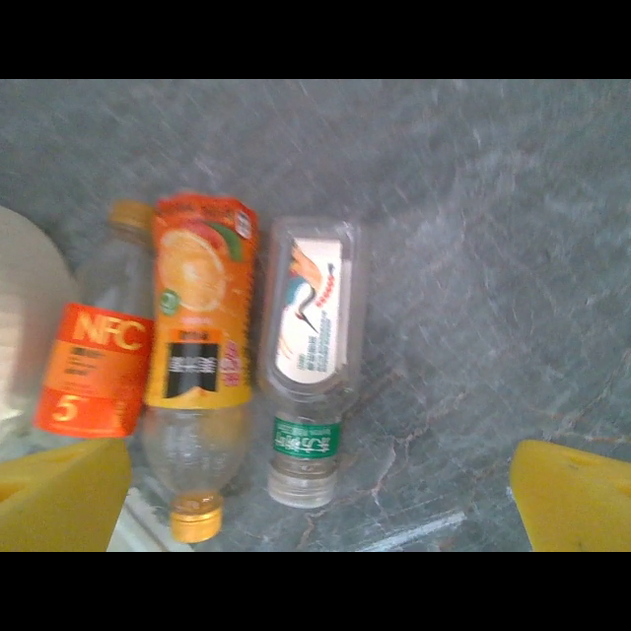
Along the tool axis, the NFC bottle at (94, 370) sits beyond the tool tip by 4.7 in.
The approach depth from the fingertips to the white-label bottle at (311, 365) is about 4.1 in.
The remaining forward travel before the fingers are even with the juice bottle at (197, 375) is 4.3 in.
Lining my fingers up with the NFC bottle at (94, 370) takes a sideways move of 5.2 in left.
